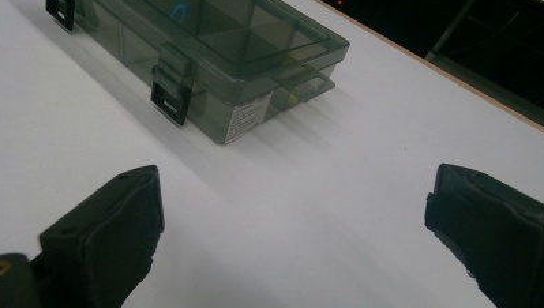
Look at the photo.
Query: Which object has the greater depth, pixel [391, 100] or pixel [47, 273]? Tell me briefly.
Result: Looks like pixel [391, 100].
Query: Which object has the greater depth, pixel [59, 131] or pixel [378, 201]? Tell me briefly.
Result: Looks like pixel [378, 201].
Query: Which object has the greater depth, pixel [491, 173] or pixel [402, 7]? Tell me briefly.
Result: Looks like pixel [402, 7].
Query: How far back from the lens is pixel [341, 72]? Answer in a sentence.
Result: The depth is 11.9 inches.
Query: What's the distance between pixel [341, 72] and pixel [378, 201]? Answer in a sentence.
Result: That's roughly 6.4 inches.
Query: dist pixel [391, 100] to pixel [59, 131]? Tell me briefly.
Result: Straight line: 10.7 inches.
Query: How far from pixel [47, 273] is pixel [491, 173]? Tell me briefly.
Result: Just about 11.9 inches.
